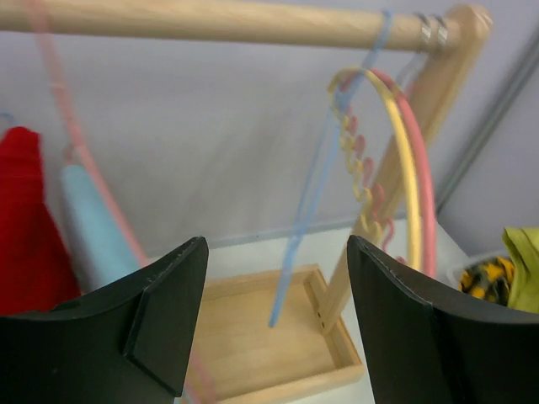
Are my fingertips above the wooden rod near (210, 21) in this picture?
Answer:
No.
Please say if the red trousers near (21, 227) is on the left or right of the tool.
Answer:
For the red trousers near (21, 227), it's left.
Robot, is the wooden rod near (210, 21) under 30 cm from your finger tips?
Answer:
Yes
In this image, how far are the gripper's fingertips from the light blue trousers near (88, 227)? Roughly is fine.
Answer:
Around 27 cm, I'd say.
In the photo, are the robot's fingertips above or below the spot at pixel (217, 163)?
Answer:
The robot's fingertips appear below the spot at pixel (217, 163) in the photo.
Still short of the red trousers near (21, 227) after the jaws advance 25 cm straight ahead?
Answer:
No
